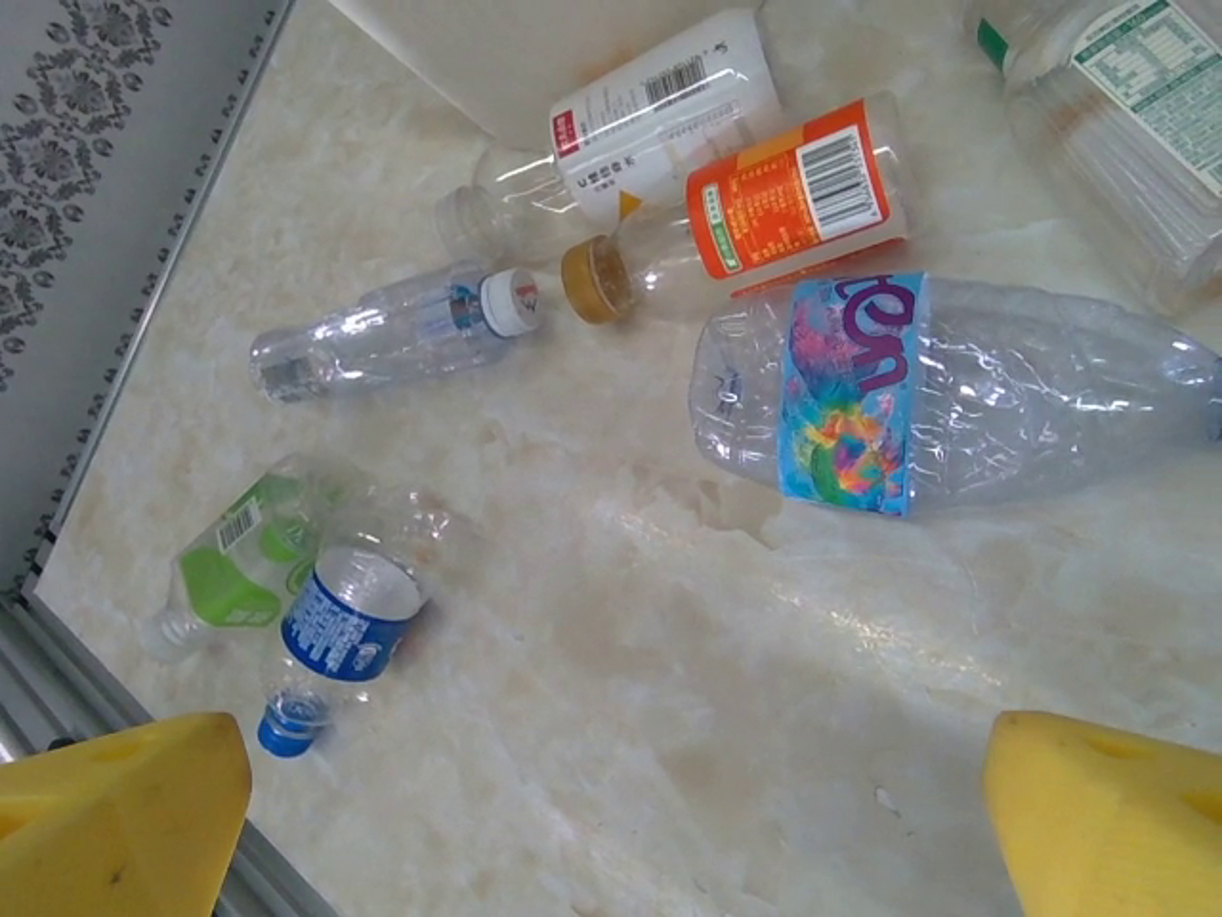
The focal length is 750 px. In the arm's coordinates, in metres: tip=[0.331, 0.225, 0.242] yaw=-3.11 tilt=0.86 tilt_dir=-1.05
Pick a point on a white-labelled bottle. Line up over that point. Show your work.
White-labelled bottle: pixel (659, 96)
Going straight down, the gripper lands at: (897, 704)
Error right in the image ≈ -0.059 m
Error up in the image ≈ 0.251 m
Image right, in the arm's axes = (cos(yaw), sin(yaw)) = (cos(-3.11), sin(-3.11)) = (-1.000, -0.032)
Image up, in the arm's axes = (-sin(yaw), cos(yaw)) = (0.032, -1.000)
Move = error right × image right + error up × image up = -0.059 × (-1.000, -0.032) + 0.251 × (0.032, -1.000) = (0.067, -0.249) m
Target = tip + move = (0.331, 0.225) + (0.067, -0.249) = (0.398, -0.024) m
Length of the move = √(0.067² + (-0.249)²) = 0.258 m
Already lined up (within 0.02 m)? 0.258 ≥ 0.02, so no
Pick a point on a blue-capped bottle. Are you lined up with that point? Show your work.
Blue-capped bottle: pixel (344, 631)
Going straight down, the gripper lands at: (897, 704)
Error right in the image ≈ -0.240 m
Error up in the image ≈ 0.034 m
Image right, in the arm's axes = (cos(yaw), sin(yaw)) = (cos(-3.11), sin(-3.11)) = (-1.000, -0.032)
Image up, in the arm's axes = (-sin(yaw), cos(yaw)) = (0.032, -1.000)
Move = error right × image right + error up × image up = -0.240 × (-1.000, -0.032) + 0.034 × (0.032, -1.000) = (0.241, -0.026) m
Target = tip + move = (0.331, 0.225) + (0.241, -0.026) = (0.572, 0.199) m
Length of the move = √(0.241² + (-0.026)²) = 0.242 m
Lined up (within 0.02 m)? 0.242 ≥ 0.02, so no
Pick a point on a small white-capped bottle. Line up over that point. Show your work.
Small white-capped bottle: pixel (382, 329)
Going straight down, the gripper lands at: (897, 704)
Error right in the image ≈ -0.242 m
Error up in the image ≈ 0.197 m
Image right, in the arm's axes = (cos(yaw), sin(yaw)) = (cos(-3.11), sin(-3.11)) = (-1.000, -0.032)
Image up, in the arm's axes = (-sin(yaw), cos(yaw)) = (0.032, -1.000)
Move = error right × image right + error up × image up = -0.242 × (-1.000, -0.032) + 0.197 × (0.032, -1.000) = (0.248, -0.189) m
Target = tip + move = (0.331, 0.225) + (0.248, -0.189) = (0.579, 0.036) m
Length of the move = √(0.248² + (-0.189)²) = 0.312 m
Already lined up (within 0.02 m)? 0.312 ≥ 0.02, so no
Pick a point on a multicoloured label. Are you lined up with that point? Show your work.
Multicoloured label: pixel (850, 392)
Going straight down, the gripper lands at: (897, 704)
Error right in the image ≈ 0.002 m
Error up in the image ≈ 0.110 m
Image right, in the arm's axes = (cos(yaw), sin(yaw)) = (cos(-3.11), sin(-3.11)) = (-1.000, -0.032)
Image up, in the arm's axes = (-sin(yaw), cos(yaw)) = (0.032, -1.000)
Move = error right × image right + error up × image up = 0.002 × (-1.000, -0.032) + 0.110 × (0.032, -1.000) = (0.002, -0.110) m
Target = tip + move = (0.331, 0.225) + (0.002, -0.110) = (0.333, 0.115) m
Length of the move = √(0.002² + (-0.110)²) = 0.110 m
Lined up (within 0.02 m)? 0.110 ≥ 0.02, so no
